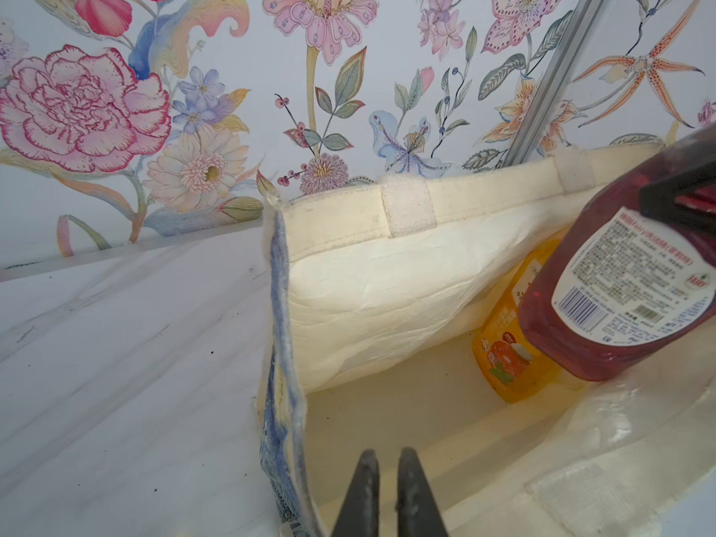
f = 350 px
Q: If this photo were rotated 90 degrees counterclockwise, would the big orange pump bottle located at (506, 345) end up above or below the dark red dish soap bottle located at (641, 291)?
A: Below.
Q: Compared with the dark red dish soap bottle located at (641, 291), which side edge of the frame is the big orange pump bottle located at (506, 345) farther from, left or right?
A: Right.
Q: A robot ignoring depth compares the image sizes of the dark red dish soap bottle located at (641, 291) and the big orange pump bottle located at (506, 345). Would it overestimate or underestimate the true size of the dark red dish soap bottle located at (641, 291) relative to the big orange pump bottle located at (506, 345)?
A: Overestimate.
